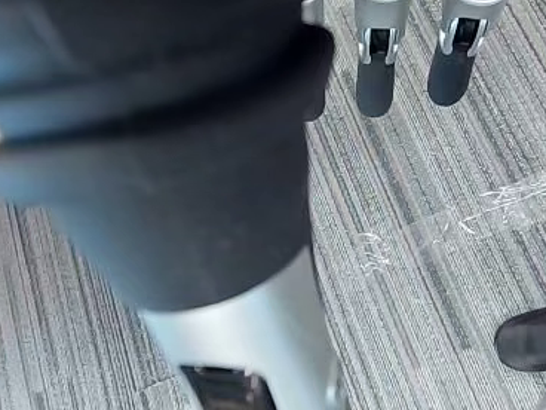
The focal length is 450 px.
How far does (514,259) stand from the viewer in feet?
1.706

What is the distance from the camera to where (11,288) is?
89.4 cm

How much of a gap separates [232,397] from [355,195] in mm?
565

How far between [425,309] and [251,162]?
0.562 meters

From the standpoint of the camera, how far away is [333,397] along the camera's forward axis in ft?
0.291

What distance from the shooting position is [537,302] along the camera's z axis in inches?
19.77

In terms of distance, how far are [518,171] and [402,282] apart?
202mm

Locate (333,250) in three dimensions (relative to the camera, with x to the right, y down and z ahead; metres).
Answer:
(0.084, 0.063, 0.625)

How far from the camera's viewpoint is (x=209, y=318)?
0.203 ft

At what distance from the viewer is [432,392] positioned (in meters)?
0.543

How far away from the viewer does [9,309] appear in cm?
88.7

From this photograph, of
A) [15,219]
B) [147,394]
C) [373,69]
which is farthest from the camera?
[15,219]

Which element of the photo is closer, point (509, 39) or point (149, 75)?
point (149, 75)

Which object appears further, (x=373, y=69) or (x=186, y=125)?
(x=373, y=69)

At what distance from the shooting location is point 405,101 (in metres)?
0.608

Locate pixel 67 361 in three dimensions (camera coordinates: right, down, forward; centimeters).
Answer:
(-34.8, 26.7, 80.9)

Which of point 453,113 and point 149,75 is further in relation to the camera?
point 453,113

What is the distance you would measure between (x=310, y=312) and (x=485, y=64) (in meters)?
0.600

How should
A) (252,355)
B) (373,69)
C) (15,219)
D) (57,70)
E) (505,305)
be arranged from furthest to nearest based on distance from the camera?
(15,219)
(505,305)
(373,69)
(252,355)
(57,70)

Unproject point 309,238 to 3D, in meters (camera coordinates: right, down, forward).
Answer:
(0.006, 0.005, 0.070)

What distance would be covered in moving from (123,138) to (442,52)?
0.469 ft

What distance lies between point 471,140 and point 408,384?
0.323 m

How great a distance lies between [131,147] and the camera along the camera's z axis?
0.046 meters
